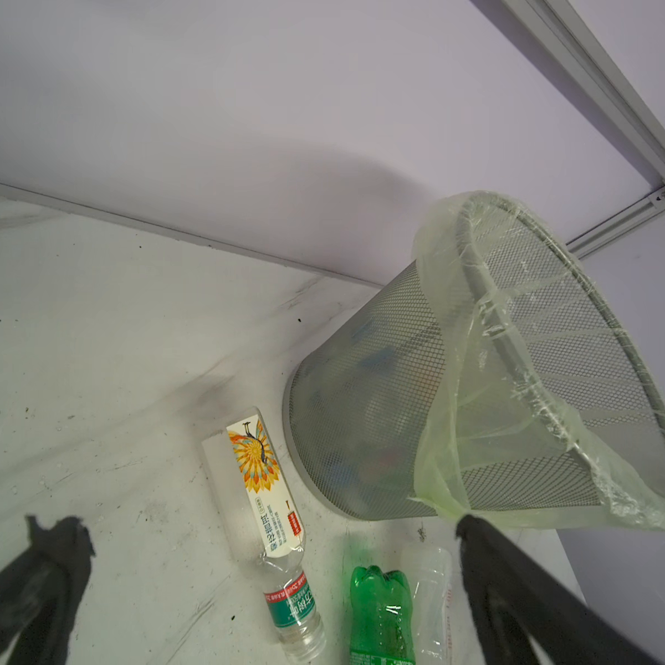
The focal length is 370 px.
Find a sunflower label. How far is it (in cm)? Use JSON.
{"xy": [248, 435], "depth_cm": 35.0}
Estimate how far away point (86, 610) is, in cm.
28.9
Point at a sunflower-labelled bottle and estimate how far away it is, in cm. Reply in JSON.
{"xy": [262, 525], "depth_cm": 32.7}
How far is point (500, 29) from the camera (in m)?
0.365
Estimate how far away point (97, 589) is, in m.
0.298
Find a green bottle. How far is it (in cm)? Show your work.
Pixel: (381, 599)
Opposite edges: (353, 615), (411, 615)
Span in pixels = 411 − 353 = 58 px
Real span ≈ 5.6 cm
Depth = focal length × real span ÷ span in pixels = 370 × 5.6 ÷ 58 = 35.7 cm
